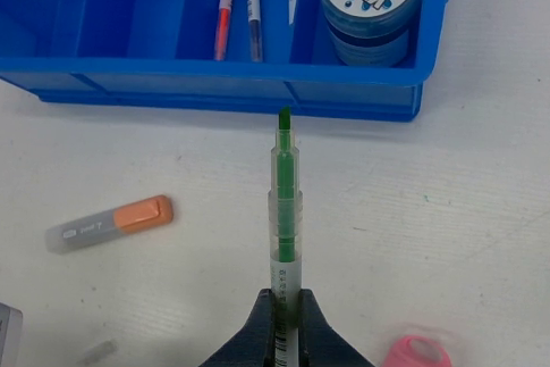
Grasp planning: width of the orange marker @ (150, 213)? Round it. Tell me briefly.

Just about 2 cm.

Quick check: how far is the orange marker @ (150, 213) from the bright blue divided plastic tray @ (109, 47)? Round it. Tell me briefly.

Looks like 14 cm.

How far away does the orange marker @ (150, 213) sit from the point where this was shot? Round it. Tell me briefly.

Somewhere near 35 cm.

